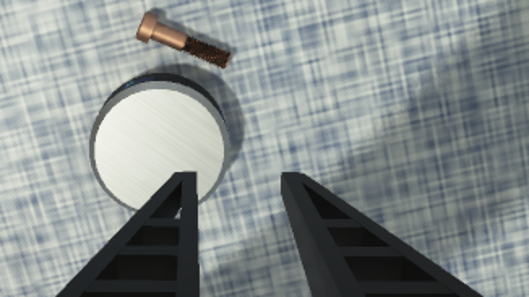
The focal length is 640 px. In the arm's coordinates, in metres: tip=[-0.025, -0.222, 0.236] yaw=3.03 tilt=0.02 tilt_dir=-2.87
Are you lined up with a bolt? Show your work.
Bolt: at (179, 41)
Where the gripper would land: (201, 30)
Gap right in the picture ≈ -0.014 m
Gap up in the picture ≈ -0.005 m
Picture right, in the arm's axes = (cos(yaw), sin(yaw)) = (cos(3.03), sin(3.03)) = (-0.994, 0.111)
Picture up, in the arm's axes = (-sin(yaw), cos(yaw)) = (-0.111, -0.994)
Move = gap right × picture right + gap up × picture up = -0.014 × (-0.994, 0.111) + (-0.005) × (-0.111, -0.994) = (0.014, 0.003) m
Goal = tip + move = (-0.025, -0.222) + (0.014, 0.003) = (-0.011, -0.219) m
Length of the move = √(0.014² + 0.003²) = 0.014 m
Lined up (within 0.02 m)? 0.014 < 0.02, so yes
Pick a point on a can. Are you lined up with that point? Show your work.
Can: at (158, 138)
Where the gripper would land: (201, 30)
Gap right in the picture ≈ -0.027 m
Gap up in the picture ≈ -0.059 m
Picture right, in the arm's axes = (cos(yaw), sin(yaw)) = (cos(3.03), sin(3.03)) = (-0.994, 0.111)
Picture up, in the arm's axes = (-sin(yaw), cos(yaw)) = (-0.111, -0.994)
Move = gap right × picture right + gap up × picture up = -0.027 × (-0.994, 0.111) + (-0.059) × (-0.111, -0.994) = (0.033, 0.056) m
Goal = tip + move = (-0.025, -0.222) + (0.033, 0.056) = (0.008, -0.166) m
Length of the move = √(0.033² + 0.056²) = 0.065 m
Lined up (within 0.02 m)? 0.065 ≥ 0.02, so no
